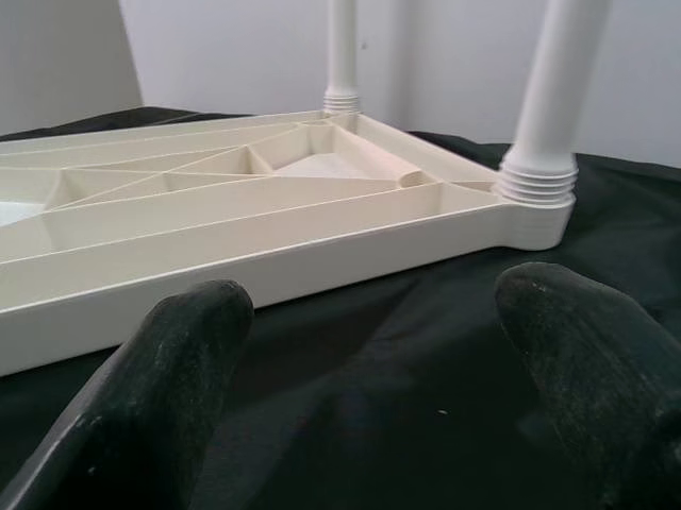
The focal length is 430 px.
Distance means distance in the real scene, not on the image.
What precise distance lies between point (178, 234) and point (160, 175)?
0.10 metres

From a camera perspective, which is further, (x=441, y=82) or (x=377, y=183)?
(x=441, y=82)

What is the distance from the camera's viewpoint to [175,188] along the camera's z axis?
307mm

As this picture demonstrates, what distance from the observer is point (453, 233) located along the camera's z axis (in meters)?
0.25

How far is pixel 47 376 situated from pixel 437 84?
53.4cm

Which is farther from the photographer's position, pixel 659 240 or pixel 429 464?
pixel 659 240

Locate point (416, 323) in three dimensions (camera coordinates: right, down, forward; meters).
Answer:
(0.039, 0.038, 0.217)

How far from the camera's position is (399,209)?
10.79 inches

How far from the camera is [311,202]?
297mm

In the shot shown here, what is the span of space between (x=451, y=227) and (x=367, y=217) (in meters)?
0.05

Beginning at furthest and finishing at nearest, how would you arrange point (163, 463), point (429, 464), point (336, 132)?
point (336, 132) > point (429, 464) > point (163, 463)

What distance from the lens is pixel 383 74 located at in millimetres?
583

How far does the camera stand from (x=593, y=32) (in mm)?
220

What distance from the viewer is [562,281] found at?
81mm

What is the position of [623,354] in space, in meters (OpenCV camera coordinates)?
(0.042, 0.016, 0.063)

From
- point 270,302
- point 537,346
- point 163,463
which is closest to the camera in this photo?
point 163,463

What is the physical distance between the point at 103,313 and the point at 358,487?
5.13 inches

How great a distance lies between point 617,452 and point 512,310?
35 millimetres

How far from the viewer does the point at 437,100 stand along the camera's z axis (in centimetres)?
57.5

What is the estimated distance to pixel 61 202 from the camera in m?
0.31

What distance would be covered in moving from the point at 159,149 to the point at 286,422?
0.31 metres

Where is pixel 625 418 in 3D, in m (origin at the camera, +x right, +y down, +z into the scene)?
(0.041, 0.024, 0.061)
